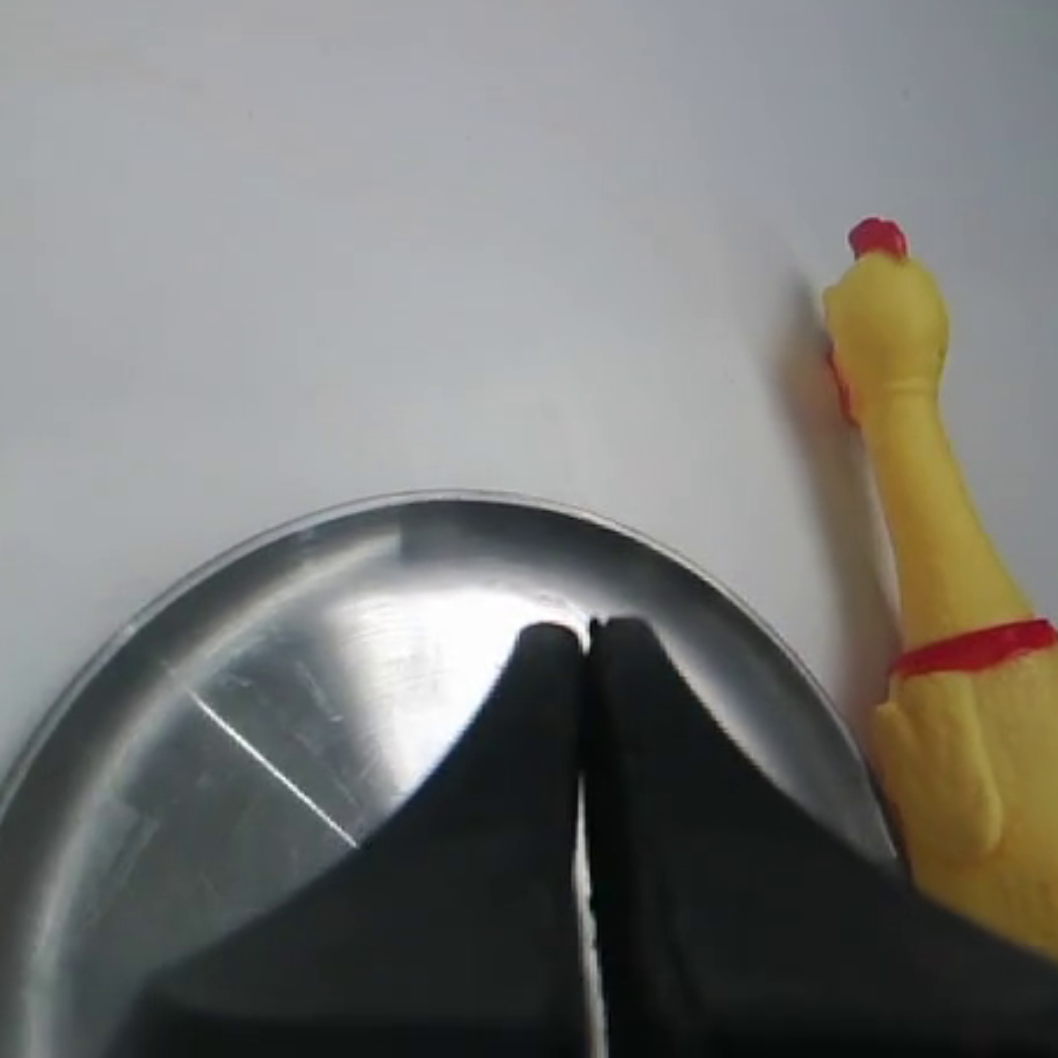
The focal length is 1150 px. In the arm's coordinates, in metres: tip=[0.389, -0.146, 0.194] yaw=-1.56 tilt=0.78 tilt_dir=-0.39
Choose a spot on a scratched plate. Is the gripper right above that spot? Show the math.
Scratched plate: pixel (258, 719)
Spot straight below the gripper: (289, 815)
Offset right in the picture ≈ -0.010 m
Offset up in the picture ≈ 0.024 m
Picture right, in the arm's axes = (cos(yaw), sin(yaw)) = (cos(-1.56), sin(-1.56)) = (0.011, -1.000)
Picture up, in the arm's axes = (-sin(yaw), cos(yaw)) = (1.000, 0.011)
Move = offset right * picture right + offset up * picture up = -0.010 * (0.011, -1.000) + 0.024 * (1.000, 0.011) = (0.024, 0.010) m
New position = tip + move = (0.389, -0.146) + (0.024, 0.010) = (0.413, -0.136) m
Distance to move = sqrt(0.024^2 + 0.010^2) = 0.026 m
Lined up (within 0.02 m)? 0.026 >= 0.02, so no
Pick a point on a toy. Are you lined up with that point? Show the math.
Toy: pixel (1042, 822)
Spot straight below the gripper: (289, 815)
Offset right in the picture ≈ 0.187 m
Offset up in the picture ≈ -0.001 m
Picture right, in the arm's axes = (cos(yaw), sin(yaw)) = (cos(-1.56), sin(-1.56)) = (0.011, -1.000)
Picture up, in the arm's axes = (-sin(yaw), cos(yaw)) = (1.000, 0.011)
Move = offset right * picture right + offset up * picture up = 0.187 * (0.011, -1.000) + (-0.001) * (1.000, 0.011) = (0.001, -0.187) m
New position = tip + move = (0.389, -0.146) + (0.001, -0.187) = (0.390, -0.333) m
Distance to move = sqrt(0.001^2 + (-0.187)^2) = 0.187 m
Lined up (within 0.02 m)? 0.187 >= 0.02, so no
